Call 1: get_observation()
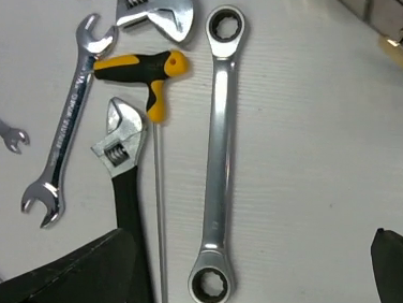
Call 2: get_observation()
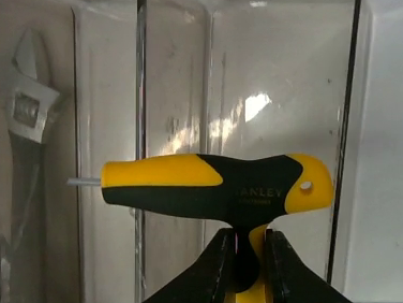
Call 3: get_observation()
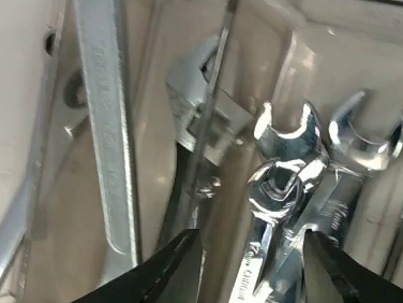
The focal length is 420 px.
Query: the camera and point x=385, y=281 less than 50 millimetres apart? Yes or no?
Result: No.
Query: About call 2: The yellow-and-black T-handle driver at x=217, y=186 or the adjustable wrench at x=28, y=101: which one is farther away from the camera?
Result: adjustable wrench
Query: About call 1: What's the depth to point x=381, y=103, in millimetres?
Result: 297
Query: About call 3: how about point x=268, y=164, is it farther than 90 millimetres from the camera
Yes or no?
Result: Yes.
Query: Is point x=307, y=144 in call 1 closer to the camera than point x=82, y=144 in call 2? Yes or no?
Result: No.
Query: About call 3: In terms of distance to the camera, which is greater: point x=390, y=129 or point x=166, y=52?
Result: point x=166, y=52
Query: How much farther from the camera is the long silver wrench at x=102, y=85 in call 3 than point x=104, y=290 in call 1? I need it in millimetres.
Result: 68
